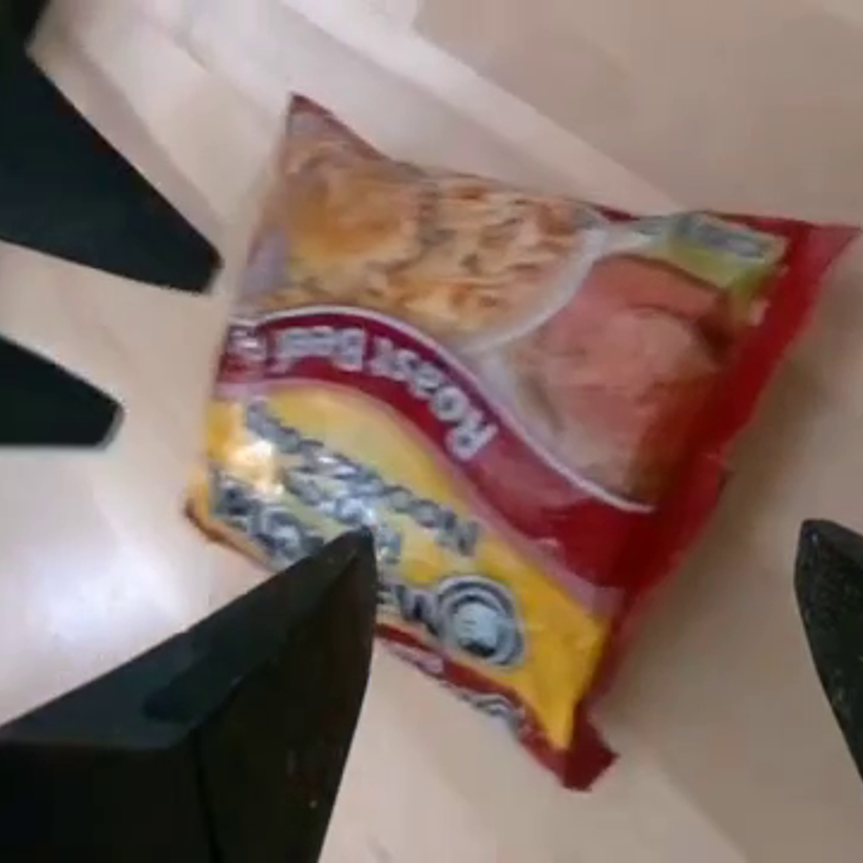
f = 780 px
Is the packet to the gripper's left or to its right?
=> left
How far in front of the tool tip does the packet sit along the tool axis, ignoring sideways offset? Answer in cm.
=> 4.7 centimetres
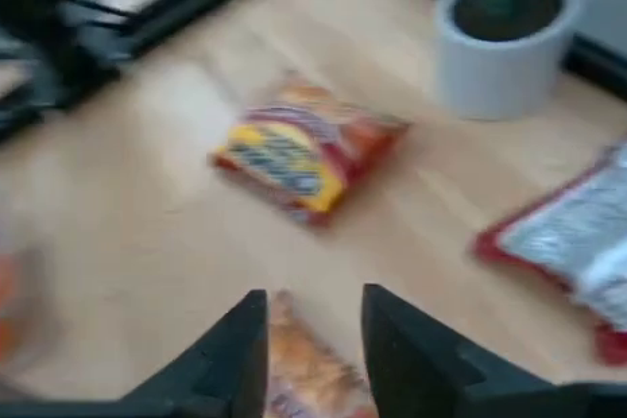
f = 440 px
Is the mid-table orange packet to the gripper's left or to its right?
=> right
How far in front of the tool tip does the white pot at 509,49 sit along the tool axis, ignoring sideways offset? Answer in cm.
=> 23.5 centimetres
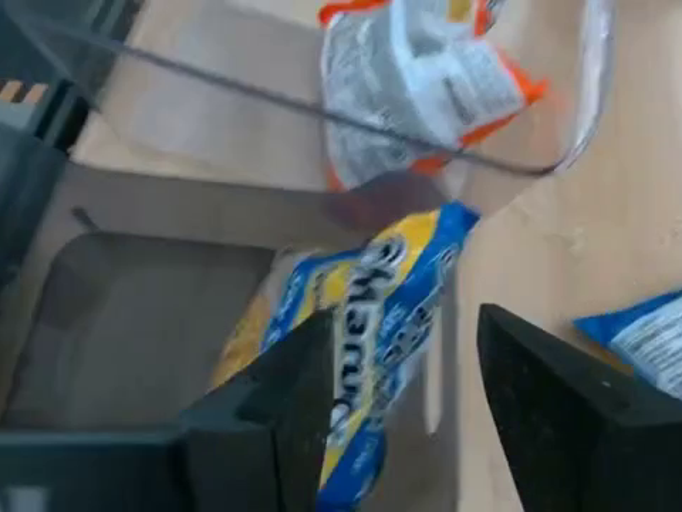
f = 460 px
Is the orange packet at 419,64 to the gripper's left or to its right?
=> right
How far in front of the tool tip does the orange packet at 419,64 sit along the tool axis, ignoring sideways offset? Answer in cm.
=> 13.6 centimetres
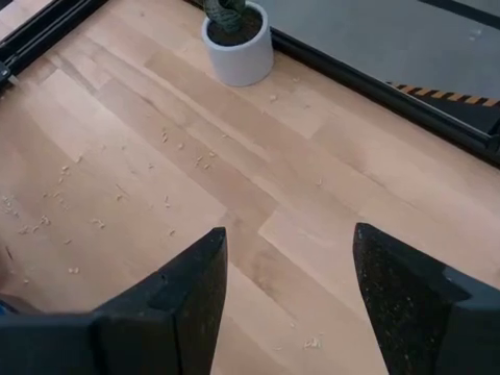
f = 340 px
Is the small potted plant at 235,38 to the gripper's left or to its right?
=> left
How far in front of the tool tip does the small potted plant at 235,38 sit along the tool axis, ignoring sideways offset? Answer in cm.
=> 41.1 centimetres
